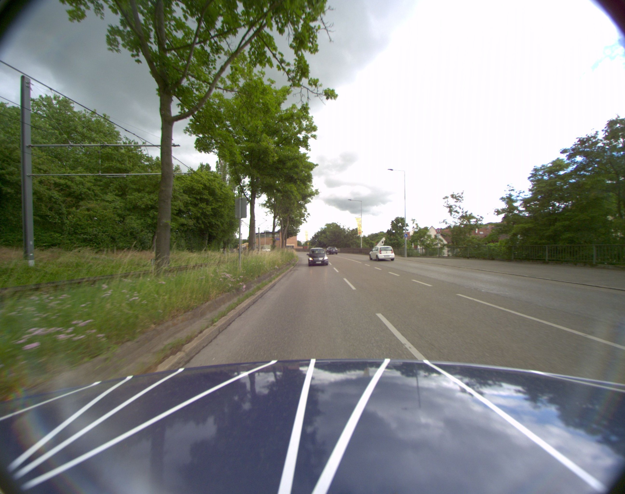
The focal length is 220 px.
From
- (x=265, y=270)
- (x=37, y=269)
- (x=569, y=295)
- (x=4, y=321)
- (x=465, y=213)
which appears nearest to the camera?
(x=4, y=321)

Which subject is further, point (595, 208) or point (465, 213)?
point (465, 213)

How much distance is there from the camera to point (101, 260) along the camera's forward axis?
52.9ft

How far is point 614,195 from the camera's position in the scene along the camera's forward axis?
1230 cm

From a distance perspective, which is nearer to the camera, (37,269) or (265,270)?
(265,270)

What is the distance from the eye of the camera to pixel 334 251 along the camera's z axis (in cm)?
4262

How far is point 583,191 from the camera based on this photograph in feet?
48.5

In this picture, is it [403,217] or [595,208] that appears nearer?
[595,208]

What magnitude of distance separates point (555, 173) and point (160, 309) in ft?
73.8

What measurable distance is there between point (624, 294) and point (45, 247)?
2877cm

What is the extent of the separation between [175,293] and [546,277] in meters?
13.9

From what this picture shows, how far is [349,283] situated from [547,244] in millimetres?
14447

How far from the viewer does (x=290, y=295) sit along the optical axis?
7991mm

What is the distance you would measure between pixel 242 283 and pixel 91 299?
149 inches

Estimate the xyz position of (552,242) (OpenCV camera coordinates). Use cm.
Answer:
(1744, -50, 1604)

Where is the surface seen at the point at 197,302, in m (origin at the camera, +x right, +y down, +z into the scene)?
(-2.46, 1.11, 4.64)

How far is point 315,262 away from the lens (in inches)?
738

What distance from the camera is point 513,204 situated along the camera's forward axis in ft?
57.3

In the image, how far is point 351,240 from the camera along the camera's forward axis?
63.0 meters

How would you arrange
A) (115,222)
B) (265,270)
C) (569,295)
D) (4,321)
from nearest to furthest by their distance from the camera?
1. (4,321)
2. (569,295)
3. (265,270)
4. (115,222)

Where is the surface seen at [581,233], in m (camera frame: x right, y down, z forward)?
(16.16, -0.95, 13.23)

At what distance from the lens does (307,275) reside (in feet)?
45.5

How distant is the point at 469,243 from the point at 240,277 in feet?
77.3
